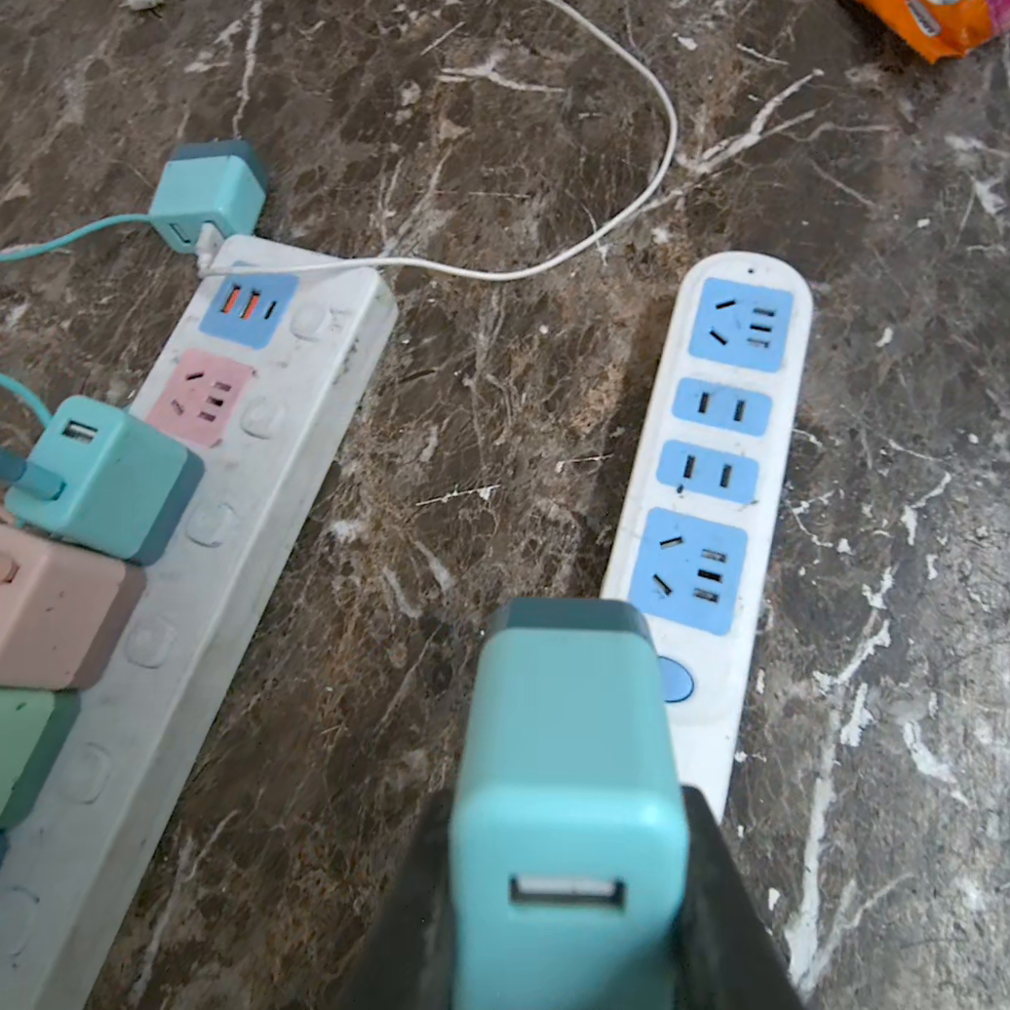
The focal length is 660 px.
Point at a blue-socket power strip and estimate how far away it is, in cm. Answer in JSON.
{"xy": [721, 472], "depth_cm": 22.5}
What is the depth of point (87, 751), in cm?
21.7
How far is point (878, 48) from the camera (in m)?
0.320
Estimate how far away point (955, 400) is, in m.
0.255
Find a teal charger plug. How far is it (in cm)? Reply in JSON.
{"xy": [565, 777], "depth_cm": 7.0}
